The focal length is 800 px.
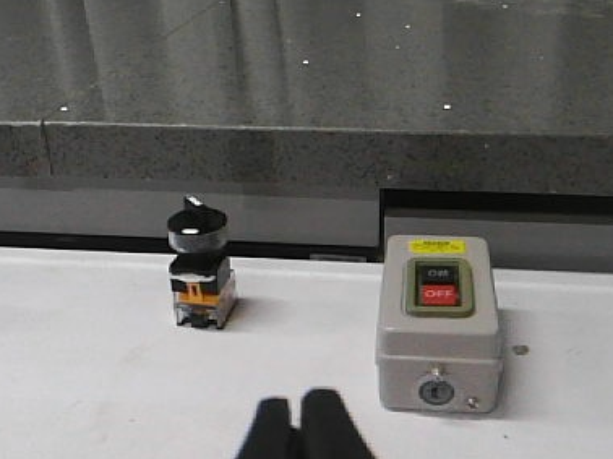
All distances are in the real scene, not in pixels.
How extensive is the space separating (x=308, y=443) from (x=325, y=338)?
0.366 m

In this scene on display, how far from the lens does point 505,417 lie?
15.43 inches

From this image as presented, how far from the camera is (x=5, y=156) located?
53.6 centimetres

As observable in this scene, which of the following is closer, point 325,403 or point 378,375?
point 325,403

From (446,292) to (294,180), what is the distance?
0.490ft

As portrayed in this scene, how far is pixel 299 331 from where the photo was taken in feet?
1.530

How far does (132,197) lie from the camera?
55.1 cm

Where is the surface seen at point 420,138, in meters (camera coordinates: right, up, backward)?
(0.069, 0.055, -0.484)

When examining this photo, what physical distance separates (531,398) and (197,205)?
20.6cm

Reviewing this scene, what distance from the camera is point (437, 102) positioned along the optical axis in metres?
0.535

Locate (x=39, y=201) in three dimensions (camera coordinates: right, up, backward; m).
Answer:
(-0.189, 0.019, -0.564)

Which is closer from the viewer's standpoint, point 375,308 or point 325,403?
point 325,403

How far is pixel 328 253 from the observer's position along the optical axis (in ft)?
1.805

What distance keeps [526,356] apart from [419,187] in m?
0.123

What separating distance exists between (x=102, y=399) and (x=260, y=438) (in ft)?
1.108

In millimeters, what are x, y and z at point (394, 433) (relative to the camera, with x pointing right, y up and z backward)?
(42, -98, -384)

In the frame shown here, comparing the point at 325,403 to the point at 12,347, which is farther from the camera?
the point at 12,347

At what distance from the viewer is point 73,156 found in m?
0.527

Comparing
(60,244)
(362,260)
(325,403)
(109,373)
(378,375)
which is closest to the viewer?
(325,403)

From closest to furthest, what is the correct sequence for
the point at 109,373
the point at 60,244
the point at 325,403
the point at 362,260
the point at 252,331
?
the point at 325,403 < the point at 109,373 < the point at 252,331 < the point at 362,260 < the point at 60,244

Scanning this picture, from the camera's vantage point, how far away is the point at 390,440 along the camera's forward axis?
37.9 cm

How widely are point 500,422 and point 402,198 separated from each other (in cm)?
17.9

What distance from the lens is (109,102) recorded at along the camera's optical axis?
55.9 cm
